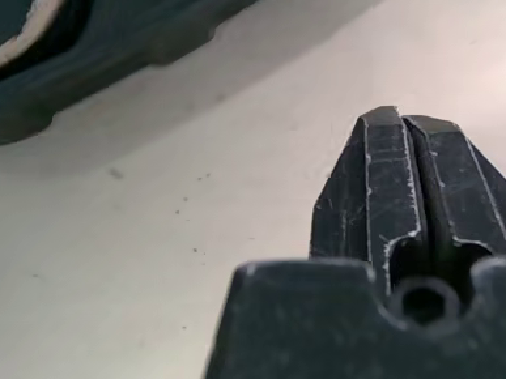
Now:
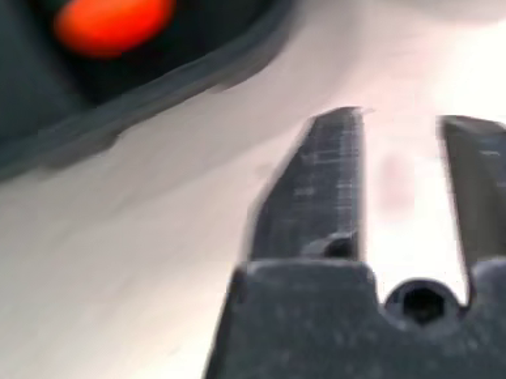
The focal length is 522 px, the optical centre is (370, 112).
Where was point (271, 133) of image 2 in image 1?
[122, 130]
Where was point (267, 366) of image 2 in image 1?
on the gripper
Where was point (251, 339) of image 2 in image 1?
on the gripper
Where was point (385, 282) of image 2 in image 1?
hidden
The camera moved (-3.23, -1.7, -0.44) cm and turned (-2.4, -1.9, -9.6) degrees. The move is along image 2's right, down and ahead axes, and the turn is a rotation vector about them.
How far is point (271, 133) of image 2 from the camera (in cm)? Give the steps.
In image 1: (122, 130)
Lens distortion: small
With the camera's turn undone = (122, 130) rotated by (2.4, 1.9, 9.6) degrees = (145, 69)
Disparity in x = 145 − 271 = -126 px
Pixels from centre = 145 − 370 = -225 px
Depth = (focal length × move right − pixels from centre × move ahead) ÷ disparity = (522 × (-3.23) − (-225) × (-0.44)) ÷ (-126) = (-1686.06 − 99) ÷ (-126) = -1785.06 ÷ (-126) = 14.2 cm
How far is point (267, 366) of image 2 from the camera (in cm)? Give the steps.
In image 1: it moves with the camera, so can't triangulate
Depth ≈ 4.8 cm
